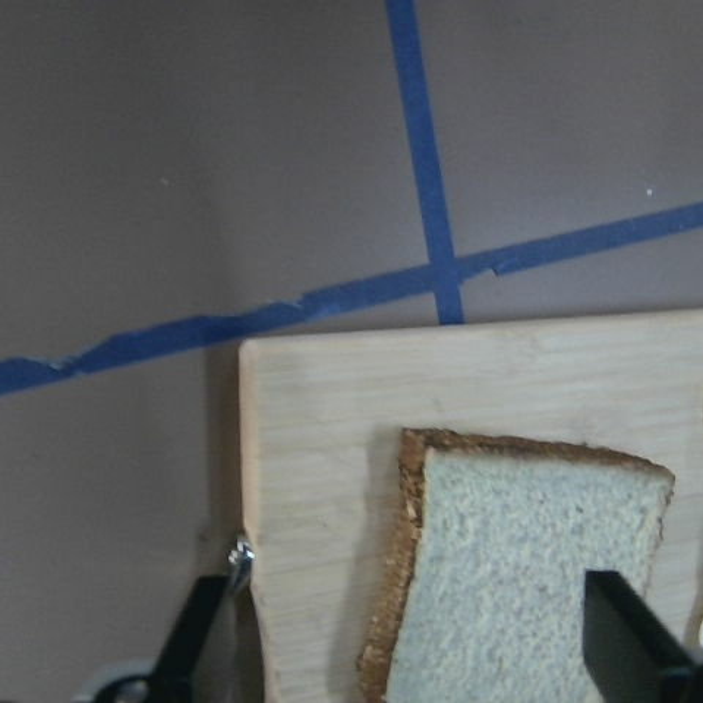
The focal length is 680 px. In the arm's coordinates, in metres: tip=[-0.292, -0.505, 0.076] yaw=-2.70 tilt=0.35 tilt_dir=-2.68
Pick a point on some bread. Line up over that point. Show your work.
Bread: pixel (506, 519)
Where the gripper would land: (325, 513)
Offset right in the picture ≈ 0.057 m
Offset up in the picture ≈ -0.006 m
Picture right, in the arm's axes = (cos(yaw), sin(yaw)) = (cos(-2.70), sin(-2.70)) = (-0.904, -0.427)
Picture up, in the arm's axes = (-sin(yaw), cos(yaw)) = (0.427, -0.904)
Move = offset right × picture right + offset up × picture up = 0.057 × (-0.904, -0.427) + (-0.006) × (0.427, -0.904) = (-0.054, -0.019) m
Goal = tip + move = (-0.292, -0.505) + (-0.054, -0.019) = (-0.346, -0.524) m
Length of the move = √((-0.054)² + (-0.019)²) = 0.057 m
Lined up already (within 0.02 m)? 0.057 ≥ 0.02, so no
